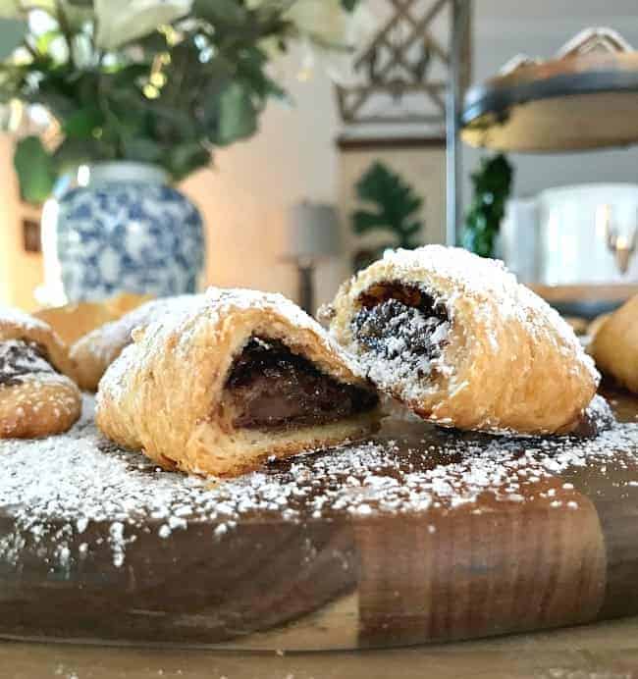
| the melted chocolate located at (288, 391) observed depth (meters) | 0.278 |
| Distance (the melted chocolate located at (288, 391), the halved crescent roll located at (232, 387)) (meters) | 0.015 |
| distance from camera to the halved crescent roll located at (232, 387) (meters) | 0.270 |
| camera-nearest of the spot at (541, 345) and the spot at (620, 501) | spot at (620, 501) |
| the spot at (112, 564) or the spot at (377, 309) farther away | spot at (377, 309) |
